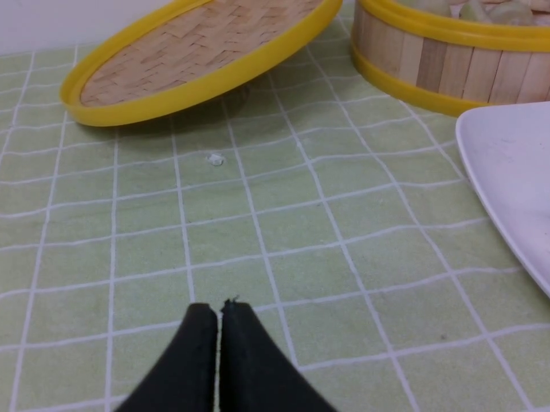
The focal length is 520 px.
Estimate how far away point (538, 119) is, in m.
0.357
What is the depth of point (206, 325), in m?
0.101
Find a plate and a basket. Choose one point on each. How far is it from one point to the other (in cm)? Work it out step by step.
Plate: pixel (514, 136), depth ≈ 35.2 cm
Basket: pixel (450, 64), depth ≈ 37.8 cm
Difference in the image plane ≈ 6.4 cm
Depth difference = 37.8 - 35.2 = 2.6 cm
Straight-line distance = √(difference in the image plane² + depth difference²) = √(6.4² + 2.6²) = 6.9 cm
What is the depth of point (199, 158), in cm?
39.9
